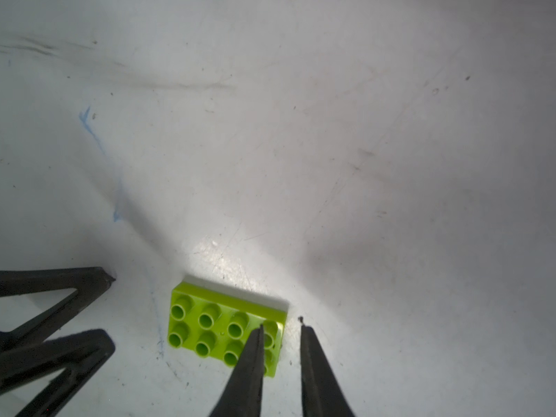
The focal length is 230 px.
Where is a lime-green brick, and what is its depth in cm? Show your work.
Location: (215, 320)
Opposite edges: (169, 312), (280, 346)
Span in pixels = √((280 − 169)² + (346 − 312)²) = 116 px
Physical span ≈ 6.1 cm
Depth = focal length × physical span / span in pixels = 230 × 6.1 / 116 = 12.1 cm
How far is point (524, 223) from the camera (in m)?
0.10
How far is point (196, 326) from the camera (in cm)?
12.6
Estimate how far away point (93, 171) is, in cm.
13.4
